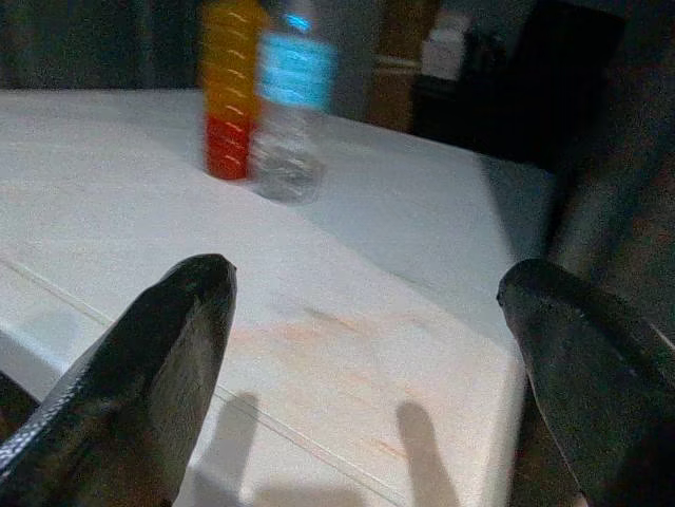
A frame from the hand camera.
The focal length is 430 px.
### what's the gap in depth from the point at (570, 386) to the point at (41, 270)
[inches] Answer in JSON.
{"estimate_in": 7.0}

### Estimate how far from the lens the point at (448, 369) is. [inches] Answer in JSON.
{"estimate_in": 9.5}

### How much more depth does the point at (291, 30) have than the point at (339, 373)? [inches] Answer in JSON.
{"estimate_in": 4.3}

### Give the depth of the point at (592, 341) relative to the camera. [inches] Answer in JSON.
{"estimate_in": 2.7}

